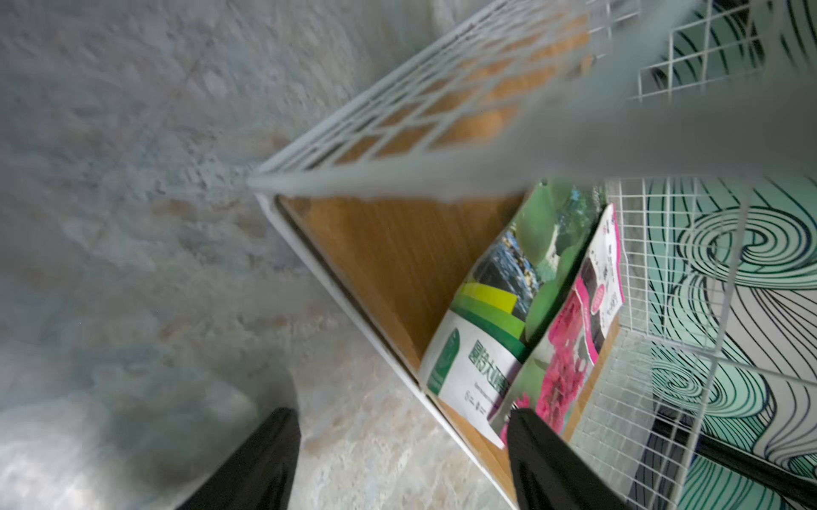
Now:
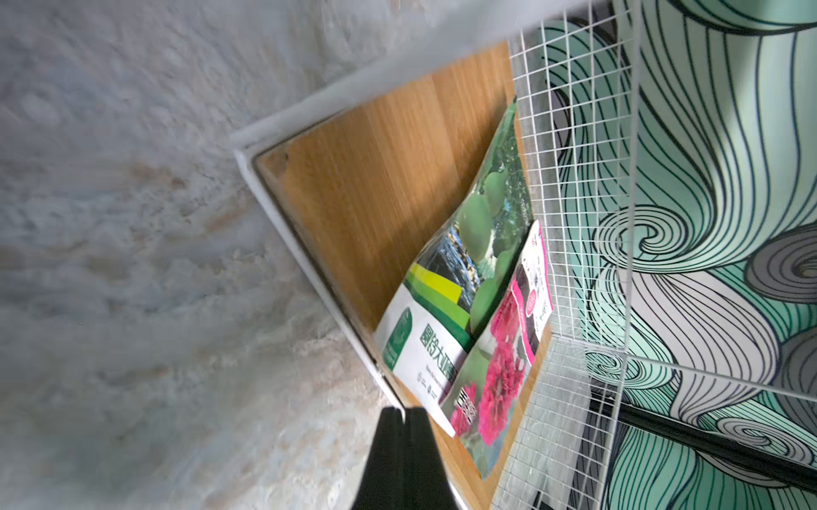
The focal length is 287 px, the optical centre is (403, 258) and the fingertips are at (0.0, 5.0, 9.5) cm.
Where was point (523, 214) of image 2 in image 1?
[594, 199]
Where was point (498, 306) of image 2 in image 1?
[558, 310]
